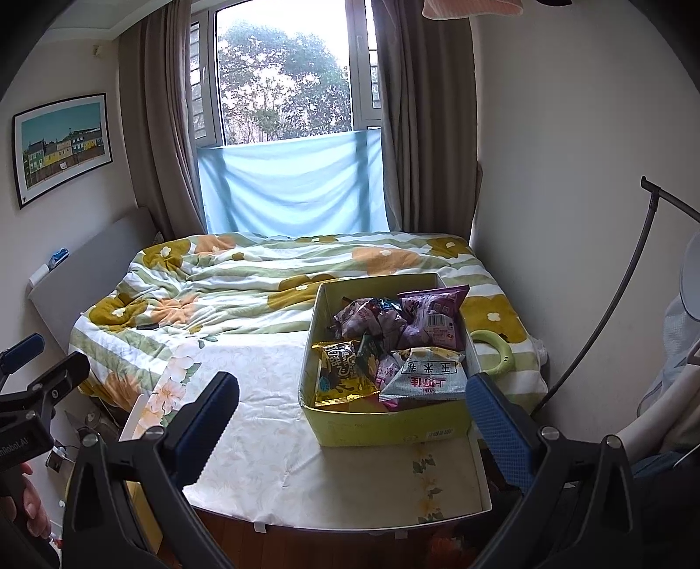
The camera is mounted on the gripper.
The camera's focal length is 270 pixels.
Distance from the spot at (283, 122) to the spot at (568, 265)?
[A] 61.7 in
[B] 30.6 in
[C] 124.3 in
[A] 61.7 in
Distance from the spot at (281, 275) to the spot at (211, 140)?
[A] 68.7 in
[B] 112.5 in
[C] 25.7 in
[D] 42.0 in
[D] 42.0 in
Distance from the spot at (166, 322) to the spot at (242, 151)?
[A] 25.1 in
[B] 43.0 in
[B] 43.0 in
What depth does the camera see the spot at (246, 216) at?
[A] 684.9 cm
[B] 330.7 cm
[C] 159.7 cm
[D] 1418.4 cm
[C] 159.7 cm
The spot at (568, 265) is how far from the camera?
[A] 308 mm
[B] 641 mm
[B] 641 mm
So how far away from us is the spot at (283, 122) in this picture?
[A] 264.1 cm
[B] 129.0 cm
[B] 129.0 cm
